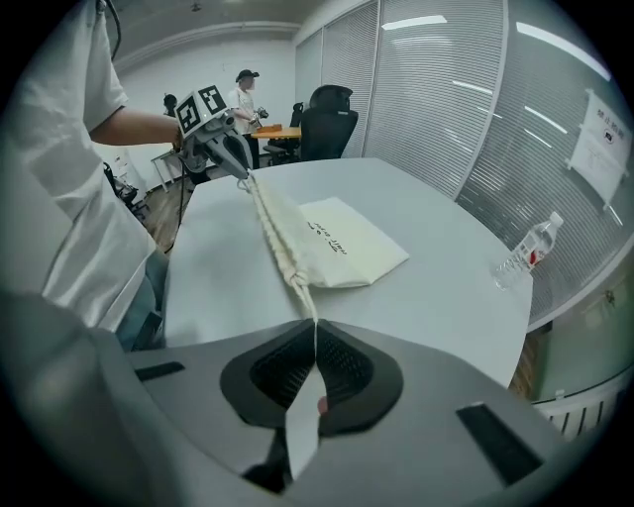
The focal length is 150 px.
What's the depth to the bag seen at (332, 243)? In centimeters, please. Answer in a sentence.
The bag seen at (332, 243) has a depth from the camera of 29.1 cm.
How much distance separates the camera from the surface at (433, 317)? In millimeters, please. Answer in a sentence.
The camera sees the surface at (433, 317) at a depth of 200 mm.
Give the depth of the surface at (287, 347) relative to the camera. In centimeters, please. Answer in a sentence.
The camera is separated from the surface at (287, 347) by 7.5 cm.
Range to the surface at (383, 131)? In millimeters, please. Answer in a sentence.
Along the camera's viewing axis, the surface at (383, 131) is 1126 mm out.
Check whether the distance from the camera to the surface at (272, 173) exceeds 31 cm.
yes
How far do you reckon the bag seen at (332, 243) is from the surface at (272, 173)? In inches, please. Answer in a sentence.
Going straight from the bag seen at (332, 243) to the surface at (272, 173) covers 17.2 in.
